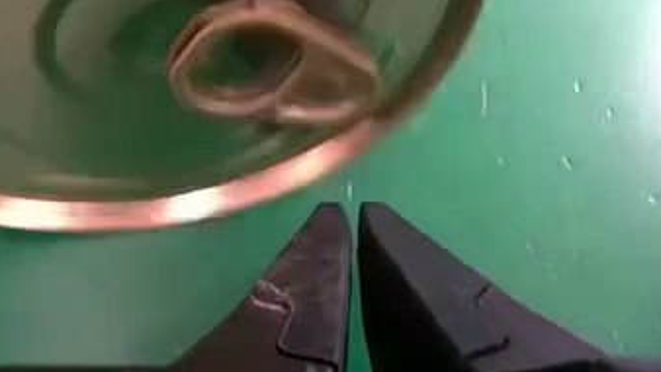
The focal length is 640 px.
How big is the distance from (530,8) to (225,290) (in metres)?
0.104

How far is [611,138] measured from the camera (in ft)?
0.478

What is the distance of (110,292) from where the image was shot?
0.106 metres

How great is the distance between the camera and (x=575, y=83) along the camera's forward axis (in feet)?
0.496

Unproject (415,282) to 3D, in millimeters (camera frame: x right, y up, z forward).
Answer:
(10, -11, 77)

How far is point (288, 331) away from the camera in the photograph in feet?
0.215

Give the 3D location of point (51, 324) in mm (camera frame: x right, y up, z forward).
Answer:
(-45, -22, 102)

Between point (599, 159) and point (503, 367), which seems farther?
point (599, 159)

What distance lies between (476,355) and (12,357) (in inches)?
2.90

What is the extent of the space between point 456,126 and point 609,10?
6.2 centimetres

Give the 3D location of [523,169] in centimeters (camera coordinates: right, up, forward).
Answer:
(4.0, 0.4, 13.7)

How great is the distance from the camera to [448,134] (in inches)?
5.36

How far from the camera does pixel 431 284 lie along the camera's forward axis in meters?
0.077

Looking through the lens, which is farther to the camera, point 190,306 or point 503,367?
point 190,306

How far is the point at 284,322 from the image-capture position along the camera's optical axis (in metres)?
0.068

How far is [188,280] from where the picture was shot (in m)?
0.111

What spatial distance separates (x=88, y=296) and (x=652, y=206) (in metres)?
0.115

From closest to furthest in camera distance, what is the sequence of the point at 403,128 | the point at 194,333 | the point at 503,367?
the point at 503,367 → the point at 194,333 → the point at 403,128

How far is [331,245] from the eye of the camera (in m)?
0.087

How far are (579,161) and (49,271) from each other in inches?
4.27

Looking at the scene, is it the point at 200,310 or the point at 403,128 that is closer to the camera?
the point at 200,310

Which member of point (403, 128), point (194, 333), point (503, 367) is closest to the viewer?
point (503, 367)

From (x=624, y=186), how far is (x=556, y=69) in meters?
0.031
